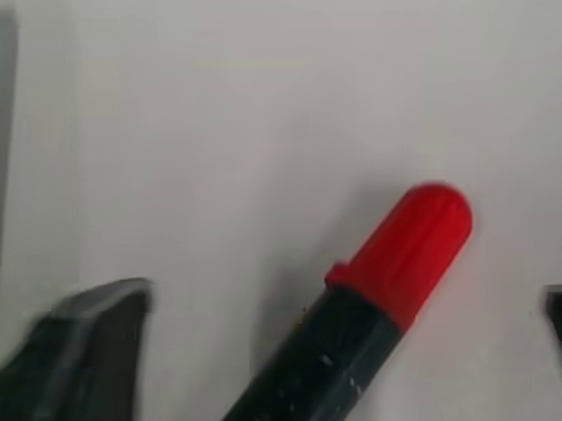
camera depth of pixel (389, 188)	17 cm.
pixel (22, 359) compared to pixel (167, 191), nearer	Pixel (22, 359).
measured distance pixel (15, 207) to pixel (27, 76)	4 cm.
estimated depth of pixel (27, 76)	19 cm.
depth to pixel (15, 207)	17 cm.
depth order pixel (442, 220) vs pixel (135, 349) - farther	Pixel (442, 220).
pixel (22, 359) ↔ pixel (389, 188) distance	12 cm.
